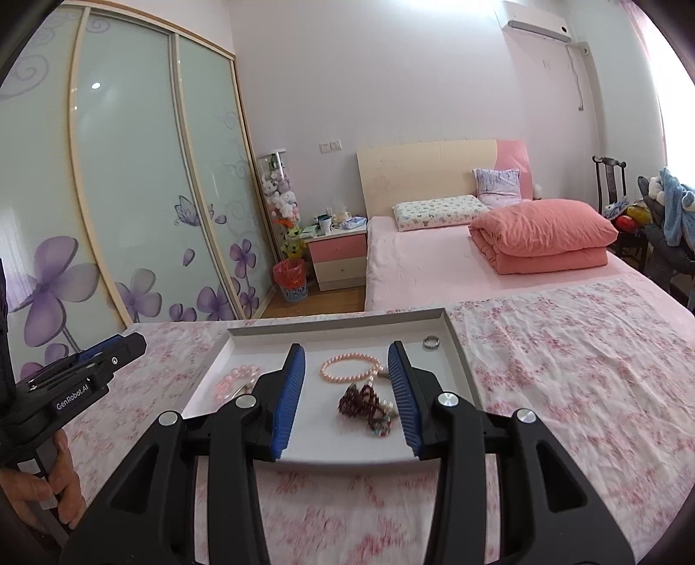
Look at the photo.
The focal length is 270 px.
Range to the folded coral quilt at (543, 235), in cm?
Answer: Estimated at 88.3 cm.
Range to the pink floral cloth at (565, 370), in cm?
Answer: Estimated at 22.2 cm.
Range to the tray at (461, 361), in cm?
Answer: Estimated at 26.3 cm.
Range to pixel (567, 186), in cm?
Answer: Estimated at 182.3 cm.
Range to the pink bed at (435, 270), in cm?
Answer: Estimated at 118.2 cm.
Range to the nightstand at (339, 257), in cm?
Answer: Estimated at 202.1 cm.
